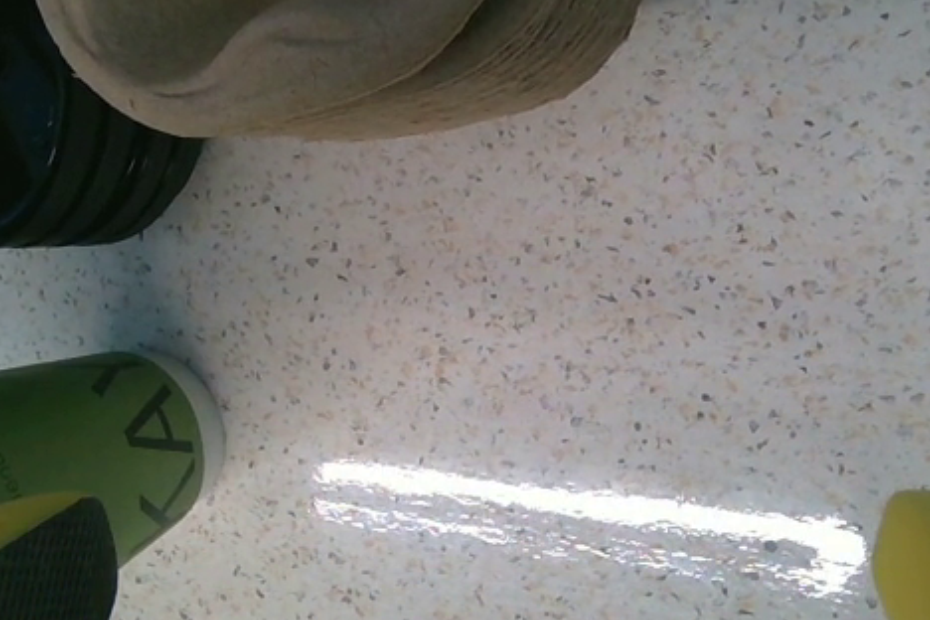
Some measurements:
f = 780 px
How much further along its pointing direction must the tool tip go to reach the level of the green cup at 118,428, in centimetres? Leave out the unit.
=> 11.5
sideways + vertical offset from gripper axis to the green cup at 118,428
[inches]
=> left 4.3 and down 3.2
